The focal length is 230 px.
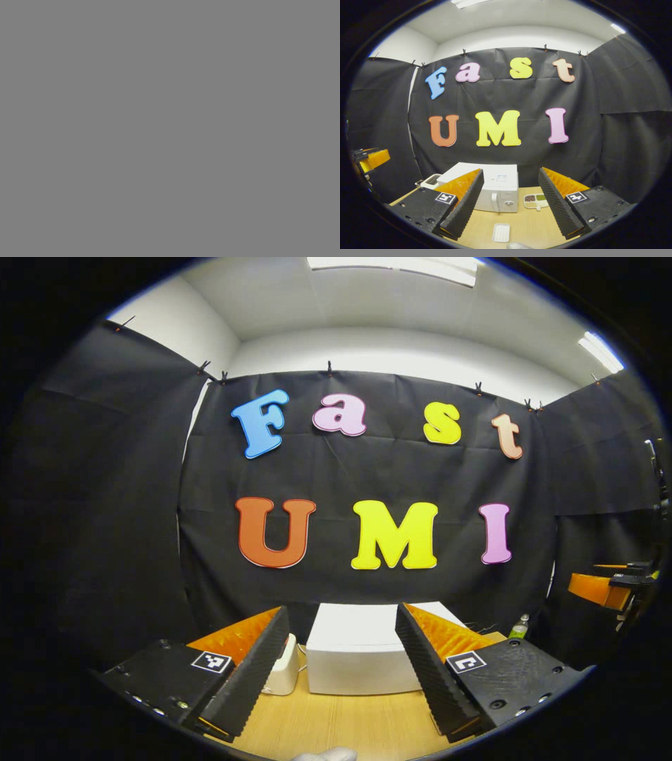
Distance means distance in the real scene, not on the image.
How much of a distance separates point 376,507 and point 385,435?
326 mm

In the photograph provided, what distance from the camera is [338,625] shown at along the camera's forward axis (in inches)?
18.99

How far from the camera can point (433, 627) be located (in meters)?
0.102

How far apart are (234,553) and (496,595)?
110.8 cm

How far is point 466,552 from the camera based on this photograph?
75.9 cm

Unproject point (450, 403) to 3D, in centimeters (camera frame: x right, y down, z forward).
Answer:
(52.4, -56.2, 83.3)

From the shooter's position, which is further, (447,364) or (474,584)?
(447,364)

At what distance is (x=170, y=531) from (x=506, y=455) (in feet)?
4.800

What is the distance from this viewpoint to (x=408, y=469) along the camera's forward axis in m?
0.801

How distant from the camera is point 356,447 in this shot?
0.810 meters

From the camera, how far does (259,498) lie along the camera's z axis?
789 mm

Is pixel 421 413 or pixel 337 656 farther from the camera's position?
pixel 421 413

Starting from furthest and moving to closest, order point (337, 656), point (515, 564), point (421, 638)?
point (515, 564) → point (337, 656) → point (421, 638)

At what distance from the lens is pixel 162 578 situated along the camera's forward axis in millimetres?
611

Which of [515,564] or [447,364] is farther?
[447,364]

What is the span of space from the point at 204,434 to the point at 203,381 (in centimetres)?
32.5

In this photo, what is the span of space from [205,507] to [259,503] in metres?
0.235

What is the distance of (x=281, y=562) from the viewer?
2.495ft

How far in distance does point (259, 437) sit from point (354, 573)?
69.0cm

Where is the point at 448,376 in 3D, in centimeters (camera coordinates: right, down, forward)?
(57.1, -79.2, 85.8)

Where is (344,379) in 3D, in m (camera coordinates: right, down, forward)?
(0.027, -0.658, 0.841)

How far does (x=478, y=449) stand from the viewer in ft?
2.641

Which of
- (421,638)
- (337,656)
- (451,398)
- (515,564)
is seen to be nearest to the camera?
(421,638)
